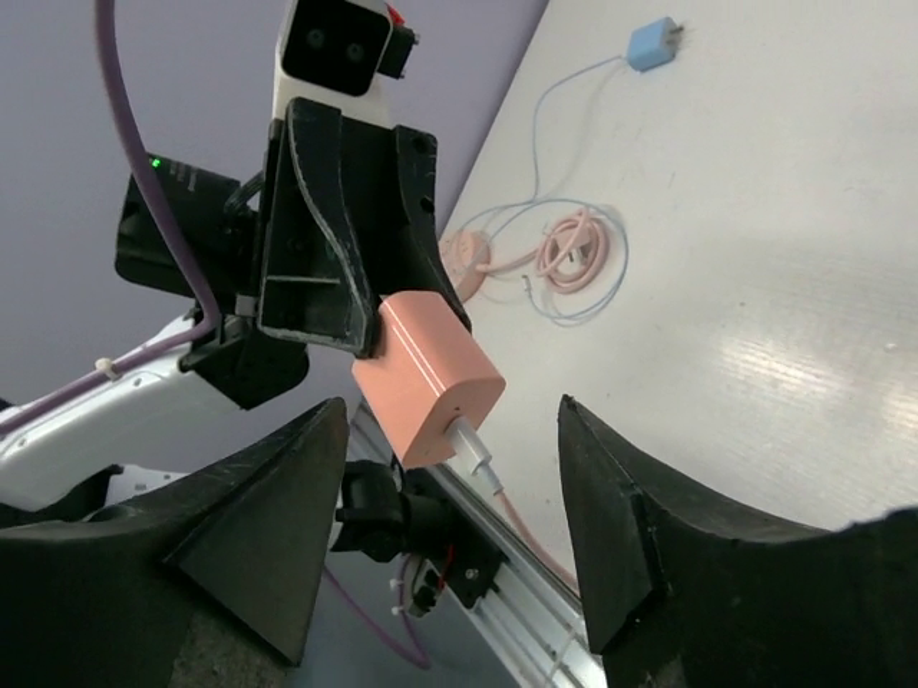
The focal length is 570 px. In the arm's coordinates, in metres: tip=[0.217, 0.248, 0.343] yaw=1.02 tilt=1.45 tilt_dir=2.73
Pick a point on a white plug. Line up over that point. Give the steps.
White plug: pixel (472, 445)
Going straight down, the gripper lands at: (892, 548)
Offset right in the picture ≈ -0.017 m
Offset up in the picture ≈ 0.000 m
Picture right, in the arm's axes = (cos(yaw), sin(yaw)) = (cos(1.02), sin(1.02)) = (0.523, 0.852)
Picture up, in the arm's axes = (-sin(yaw), cos(yaw)) = (-0.852, 0.523)
Move = offset right * picture right + offset up * picture up = -0.017 * (0.523, 0.852) + 0.000 * (-0.852, 0.523) = (-0.009, -0.014) m
Goal = tip + move = (0.217, 0.248) + (-0.009, -0.014) = (0.208, 0.234) m
Length of the move = sqrt((-0.009)^2 + (-0.014)^2) = 0.017 m
Lined up already (within 0.02 m)? 0.017 < 0.02, so yes
